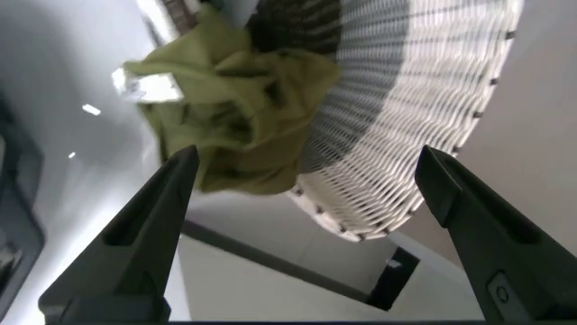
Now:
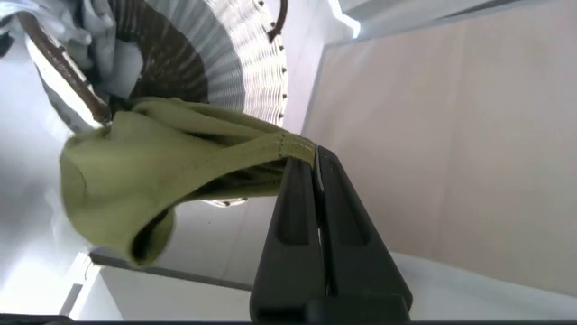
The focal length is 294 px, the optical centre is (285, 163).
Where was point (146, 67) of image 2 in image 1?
[263, 1]
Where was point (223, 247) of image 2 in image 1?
[303, 230]
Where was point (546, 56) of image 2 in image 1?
out of view
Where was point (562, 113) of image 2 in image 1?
out of view
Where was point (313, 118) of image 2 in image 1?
hidden
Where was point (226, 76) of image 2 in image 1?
[376, 28]
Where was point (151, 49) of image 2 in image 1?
out of view
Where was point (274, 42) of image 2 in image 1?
out of view
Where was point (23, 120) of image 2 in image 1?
[120, 49]
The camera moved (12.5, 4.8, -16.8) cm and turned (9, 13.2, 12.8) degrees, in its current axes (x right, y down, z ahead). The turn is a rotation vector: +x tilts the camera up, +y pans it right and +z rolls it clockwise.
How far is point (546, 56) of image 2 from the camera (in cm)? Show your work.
Match in image 1: out of view, so can't triangulate
Depth by eye ≈ 73.6 cm
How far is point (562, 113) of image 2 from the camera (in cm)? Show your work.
Match in image 1: out of view, so can't triangulate
Depth by eye ≈ 68.0 cm
